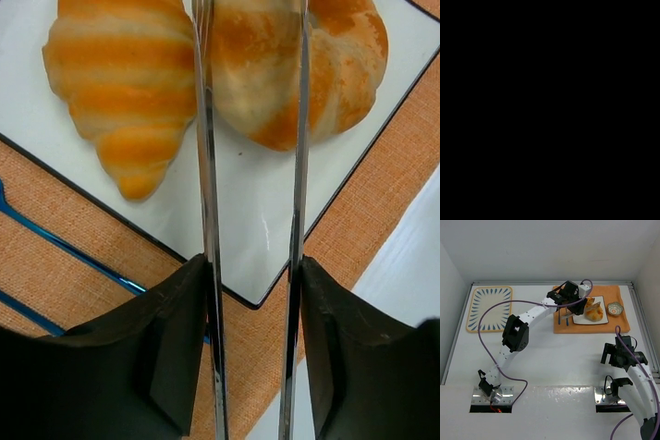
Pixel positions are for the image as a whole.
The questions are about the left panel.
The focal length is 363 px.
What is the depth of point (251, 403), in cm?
23.9
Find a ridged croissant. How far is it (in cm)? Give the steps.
Pixel: (124, 80)
Edges: (60, 98), (195, 98)
Span in the image = 195 - 60 = 135 px
Actual span ≈ 6.6 cm
Depth = focal length · actual span / span in the image = 363 · 6.6 / 135 = 17.7 cm
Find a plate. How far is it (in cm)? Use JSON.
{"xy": [250, 219], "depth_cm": 21.9}
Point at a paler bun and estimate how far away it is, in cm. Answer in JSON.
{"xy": [341, 61], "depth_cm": 17.9}
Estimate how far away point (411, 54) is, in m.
0.228
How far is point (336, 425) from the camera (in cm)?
7.9
